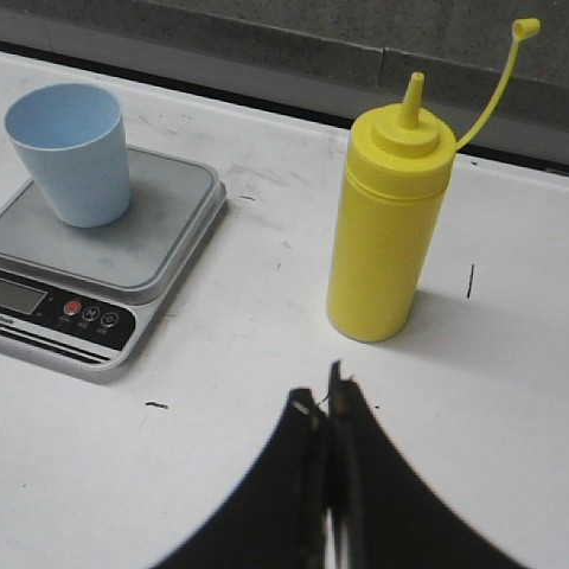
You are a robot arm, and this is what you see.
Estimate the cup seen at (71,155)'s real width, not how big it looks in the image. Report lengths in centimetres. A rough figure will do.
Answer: Close to 7 cm.
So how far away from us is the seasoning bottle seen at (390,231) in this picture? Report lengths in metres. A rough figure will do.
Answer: Roughly 0.34 m.
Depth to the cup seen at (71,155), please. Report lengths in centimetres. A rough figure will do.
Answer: Roughly 37 cm.
